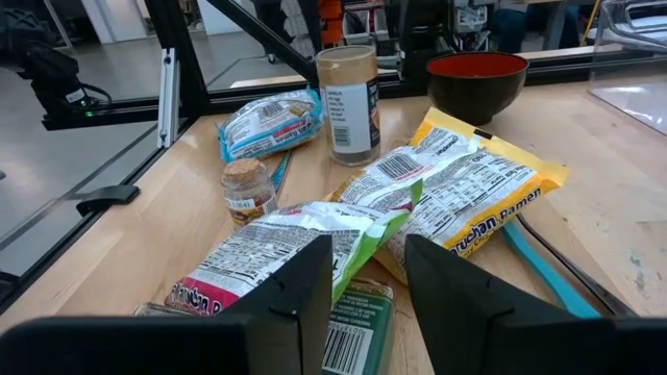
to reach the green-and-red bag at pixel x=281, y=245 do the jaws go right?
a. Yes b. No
b. No
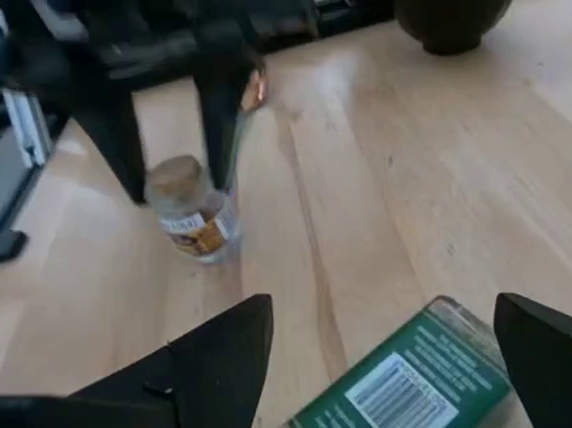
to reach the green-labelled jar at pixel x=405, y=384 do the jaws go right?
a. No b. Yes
b. Yes
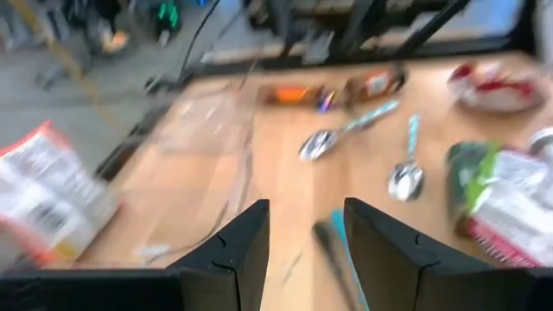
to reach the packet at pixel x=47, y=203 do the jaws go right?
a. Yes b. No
b. No
